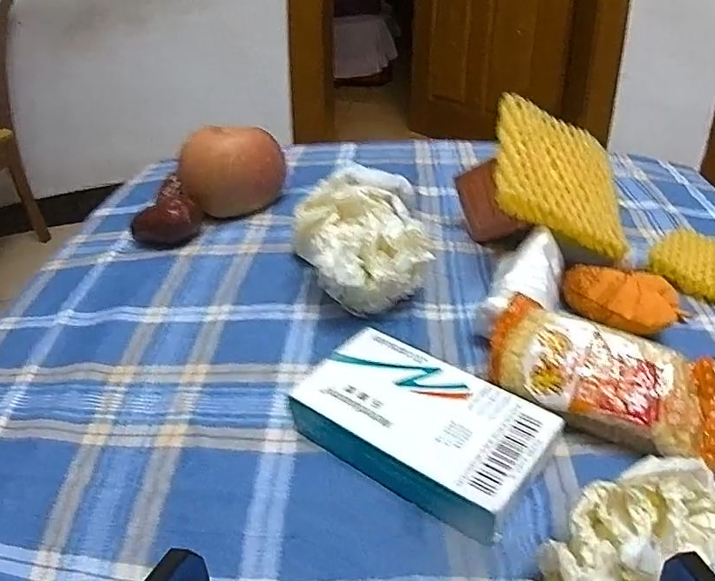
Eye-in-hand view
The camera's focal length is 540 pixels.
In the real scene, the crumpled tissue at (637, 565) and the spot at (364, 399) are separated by 4.3 in, point to point.
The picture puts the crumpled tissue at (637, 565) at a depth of 4.0 in.
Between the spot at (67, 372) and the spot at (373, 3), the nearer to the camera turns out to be the spot at (67, 372).
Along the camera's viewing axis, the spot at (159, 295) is 11.6 in out.
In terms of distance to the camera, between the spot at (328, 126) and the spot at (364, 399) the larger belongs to the spot at (328, 126).
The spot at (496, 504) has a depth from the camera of 5.8 in.
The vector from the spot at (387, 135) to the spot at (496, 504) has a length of 93.0 in.
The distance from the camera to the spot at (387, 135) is 93.6 in.
